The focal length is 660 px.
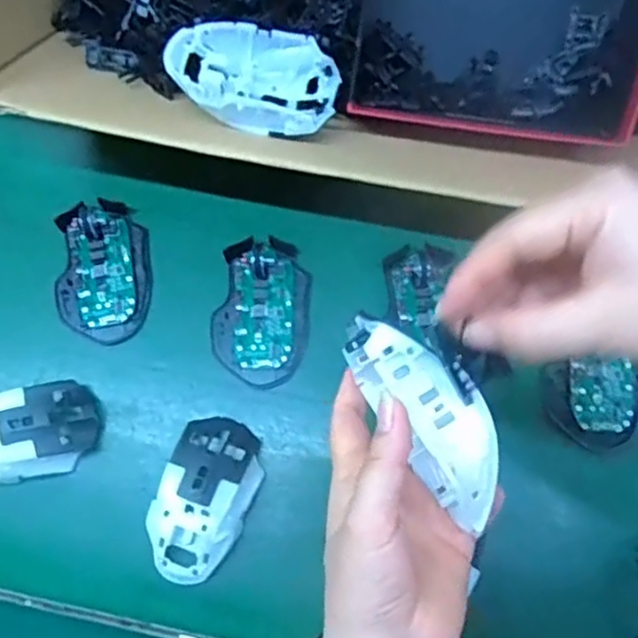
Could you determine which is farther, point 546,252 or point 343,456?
point 343,456

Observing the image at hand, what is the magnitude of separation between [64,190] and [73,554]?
0.956 ft

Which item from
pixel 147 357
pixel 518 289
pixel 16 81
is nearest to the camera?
pixel 518 289

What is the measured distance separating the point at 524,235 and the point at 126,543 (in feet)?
1.247

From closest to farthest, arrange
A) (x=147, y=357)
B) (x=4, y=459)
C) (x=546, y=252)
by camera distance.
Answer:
(x=546, y=252)
(x=4, y=459)
(x=147, y=357)

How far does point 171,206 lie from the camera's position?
1.804 feet

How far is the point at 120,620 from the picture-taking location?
47.4cm

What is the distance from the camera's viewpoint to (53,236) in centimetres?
54.2

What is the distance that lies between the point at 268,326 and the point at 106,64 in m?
0.234

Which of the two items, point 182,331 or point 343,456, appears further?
point 182,331

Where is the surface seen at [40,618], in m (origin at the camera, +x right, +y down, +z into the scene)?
(-0.200, 0.215, 0.474)

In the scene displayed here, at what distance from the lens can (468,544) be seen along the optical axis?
323 millimetres

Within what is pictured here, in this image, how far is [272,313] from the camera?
51.7 cm

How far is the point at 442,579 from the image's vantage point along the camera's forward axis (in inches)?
11.94

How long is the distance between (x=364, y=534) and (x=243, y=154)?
0.270 m

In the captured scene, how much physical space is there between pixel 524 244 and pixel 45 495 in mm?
407

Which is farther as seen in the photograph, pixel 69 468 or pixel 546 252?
pixel 69 468

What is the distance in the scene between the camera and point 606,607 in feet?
1.647

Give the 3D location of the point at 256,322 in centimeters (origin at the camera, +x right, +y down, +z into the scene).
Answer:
(-4.9, 0.3, 51.6)

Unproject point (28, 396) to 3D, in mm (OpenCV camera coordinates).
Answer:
(-212, 57, 483)

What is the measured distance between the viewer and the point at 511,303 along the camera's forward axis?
11.48 inches

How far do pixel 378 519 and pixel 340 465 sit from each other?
5.6 centimetres

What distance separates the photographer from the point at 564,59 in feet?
1.576
